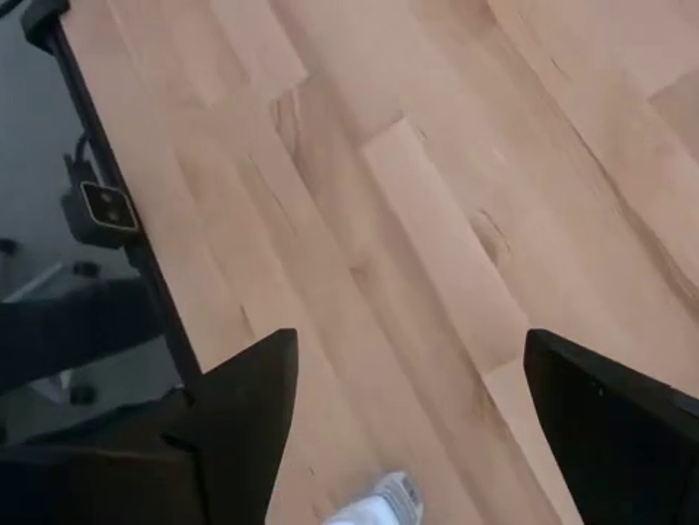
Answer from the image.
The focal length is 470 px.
From the lens, the surface at (497,45) is about 33.6 cm away.
From the lens, the surface at (192,174) is about 41.6 cm away.
From the lens, the surface at (124,168) is about 44.4 cm away.
From the lens, the surface at (194,241) is about 40.7 cm away.
From the lens, the surface at (152,75) is about 44.6 cm away.
From the lens, the surface at (677,258) is about 28.1 cm away.
The distance from the surface at (124,168) to the surface at (677,258) is 44.9 cm.
